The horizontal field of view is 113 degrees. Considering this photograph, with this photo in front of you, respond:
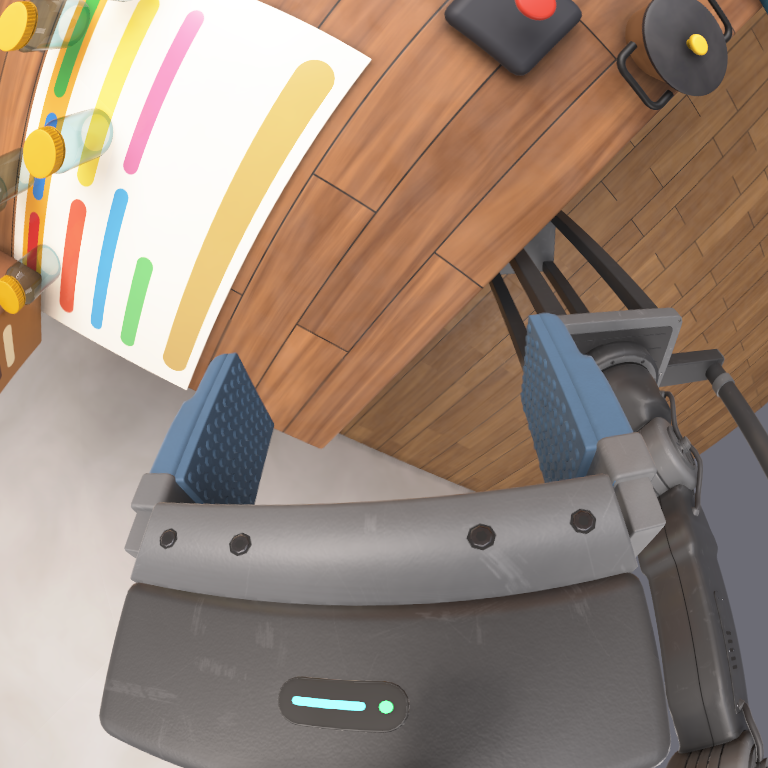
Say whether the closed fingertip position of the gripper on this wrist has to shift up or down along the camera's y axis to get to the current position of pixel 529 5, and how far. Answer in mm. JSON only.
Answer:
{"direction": "up", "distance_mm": 323}

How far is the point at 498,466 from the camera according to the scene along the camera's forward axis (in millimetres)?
2133

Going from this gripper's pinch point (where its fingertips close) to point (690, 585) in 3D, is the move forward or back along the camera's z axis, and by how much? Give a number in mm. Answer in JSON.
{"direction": "forward", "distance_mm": 82}

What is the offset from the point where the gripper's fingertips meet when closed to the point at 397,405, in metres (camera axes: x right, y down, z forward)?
(0.062, 0.102, 1.664)

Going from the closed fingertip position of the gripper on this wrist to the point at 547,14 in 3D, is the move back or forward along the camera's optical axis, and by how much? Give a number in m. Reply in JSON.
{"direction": "forward", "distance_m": 0.075}

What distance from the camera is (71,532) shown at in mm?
905

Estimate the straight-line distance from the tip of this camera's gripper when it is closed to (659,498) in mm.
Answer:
331

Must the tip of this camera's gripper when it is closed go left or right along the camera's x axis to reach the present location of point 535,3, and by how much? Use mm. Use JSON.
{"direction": "right", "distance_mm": 130}

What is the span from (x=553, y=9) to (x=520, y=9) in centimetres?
3.1

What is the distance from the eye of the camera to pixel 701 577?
0.690ft

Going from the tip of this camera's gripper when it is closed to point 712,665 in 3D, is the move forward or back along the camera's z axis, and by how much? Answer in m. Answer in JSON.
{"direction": "forward", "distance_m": 0.024}

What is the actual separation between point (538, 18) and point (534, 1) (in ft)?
0.057

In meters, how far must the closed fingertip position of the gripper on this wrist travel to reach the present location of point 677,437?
0.359

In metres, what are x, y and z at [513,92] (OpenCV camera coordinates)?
(0.142, -0.319, 0.325)

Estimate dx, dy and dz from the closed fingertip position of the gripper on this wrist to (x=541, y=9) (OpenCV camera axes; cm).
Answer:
(13.6, -32.2, 7.2)

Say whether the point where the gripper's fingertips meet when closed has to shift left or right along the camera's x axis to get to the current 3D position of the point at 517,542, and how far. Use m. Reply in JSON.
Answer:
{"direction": "right", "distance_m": 0.021}

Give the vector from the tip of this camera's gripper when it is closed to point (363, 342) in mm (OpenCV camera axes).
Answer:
(-31, -59, 441)

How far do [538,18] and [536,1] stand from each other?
0.017 metres

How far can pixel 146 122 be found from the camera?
1.092ft

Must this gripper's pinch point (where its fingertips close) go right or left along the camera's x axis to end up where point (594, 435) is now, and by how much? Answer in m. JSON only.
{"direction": "right", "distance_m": 0.046}
